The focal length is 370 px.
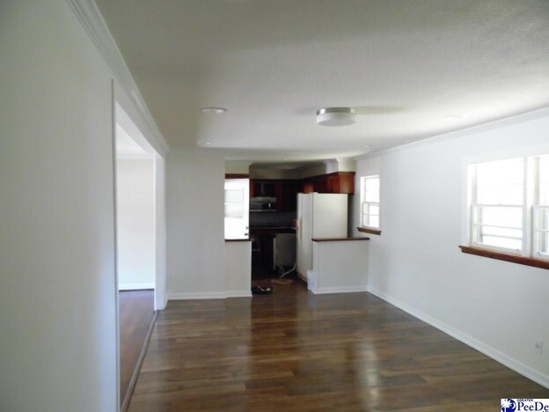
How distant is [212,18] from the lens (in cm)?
143

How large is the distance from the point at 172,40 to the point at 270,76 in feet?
2.13

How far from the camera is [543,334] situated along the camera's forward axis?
3066 millimetres

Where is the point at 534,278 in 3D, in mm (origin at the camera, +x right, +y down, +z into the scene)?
(2224, 621, 3133)

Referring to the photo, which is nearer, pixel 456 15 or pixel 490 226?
pixel 456 15

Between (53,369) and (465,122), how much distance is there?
3.66m

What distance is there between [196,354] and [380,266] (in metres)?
3.29

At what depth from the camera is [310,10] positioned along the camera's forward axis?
138 centimetres

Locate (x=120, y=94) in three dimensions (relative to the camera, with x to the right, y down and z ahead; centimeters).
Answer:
(-87, -63, 209)

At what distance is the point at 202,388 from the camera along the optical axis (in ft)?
9.76

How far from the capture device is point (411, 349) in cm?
377

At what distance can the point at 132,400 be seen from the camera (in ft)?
9.12

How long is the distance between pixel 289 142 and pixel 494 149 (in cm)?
223

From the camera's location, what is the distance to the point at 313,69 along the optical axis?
6.63ft

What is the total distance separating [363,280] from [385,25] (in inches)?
203

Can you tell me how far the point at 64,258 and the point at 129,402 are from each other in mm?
2033

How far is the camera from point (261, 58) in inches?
72.9

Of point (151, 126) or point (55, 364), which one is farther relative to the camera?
point (151, 126)

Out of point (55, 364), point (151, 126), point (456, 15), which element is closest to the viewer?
point (55, 364)

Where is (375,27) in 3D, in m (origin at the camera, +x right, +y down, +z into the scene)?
(0.42, -0.74, 1.52)

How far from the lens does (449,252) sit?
4.17m

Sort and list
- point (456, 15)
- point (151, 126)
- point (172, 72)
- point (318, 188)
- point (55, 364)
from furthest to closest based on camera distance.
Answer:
point (318, 188) → point (151, 126) → point (172, 72) → point (456, 15) → point (55, 364)

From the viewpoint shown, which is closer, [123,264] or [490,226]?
[490,226]
